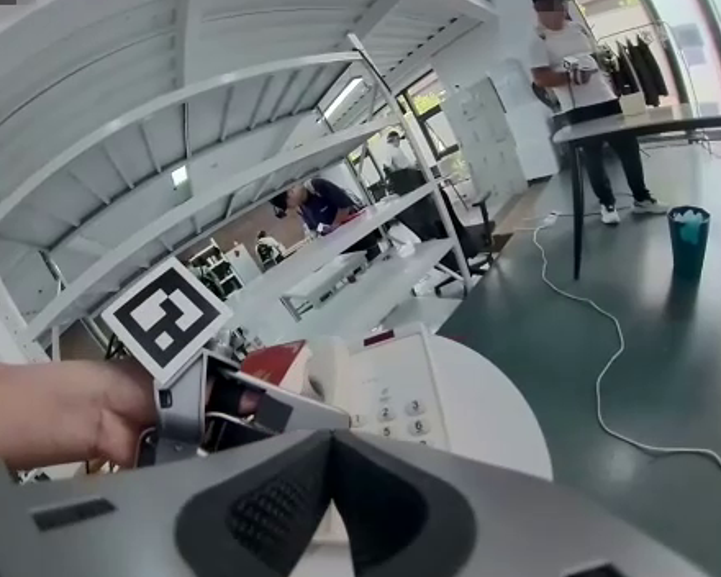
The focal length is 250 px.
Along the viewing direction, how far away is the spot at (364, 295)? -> 142.1cm
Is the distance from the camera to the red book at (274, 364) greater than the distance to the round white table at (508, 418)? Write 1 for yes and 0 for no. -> 1
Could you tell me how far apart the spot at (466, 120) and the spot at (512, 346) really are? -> 391.3cm
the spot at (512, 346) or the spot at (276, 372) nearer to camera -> The spot at (276, 372)
